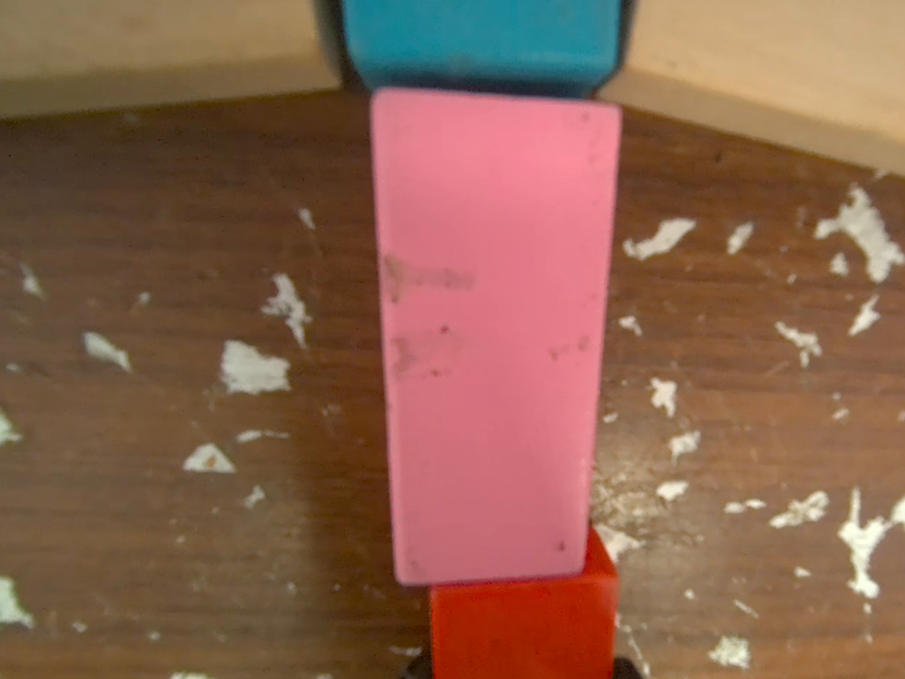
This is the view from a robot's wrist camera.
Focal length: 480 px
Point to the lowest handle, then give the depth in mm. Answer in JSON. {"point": null, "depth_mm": null}
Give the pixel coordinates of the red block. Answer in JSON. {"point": [519, 626]}
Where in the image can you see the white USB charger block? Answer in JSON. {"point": null}
